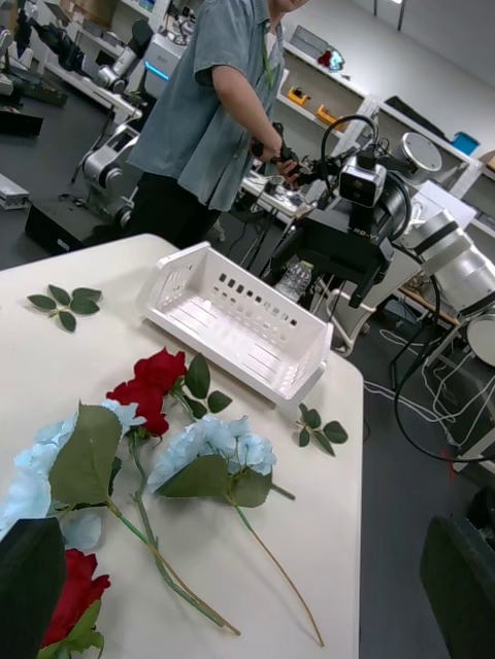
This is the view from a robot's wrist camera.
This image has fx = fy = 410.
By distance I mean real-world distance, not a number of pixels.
[request] How far would I have to move to get from point (122, 293) to point (58, 213) in a straight line? No need to be exact.
[reply] 1.7 meters
[request] How far would I have to move to get from point (59, 230) to point (85, 72) in a straight line? No need to be exact.
[reply] 0.8 meters
[request] How far would I have to move to get from point (371, 11) to point (435, 42) in a straight line? No need to be exact.
[reply] 0.8 meters
[request] How far away does point (435, 42) sit from the point where this was shot? No need to be exact.
[reply] 4.2 meters
[request] Point (371, 11) — depth? No need to be exact.
[reply] 4.3 meters
[request] Is point (120, 449) more than 1.2 meters from where the picture was taken? True or false?
[reply] False
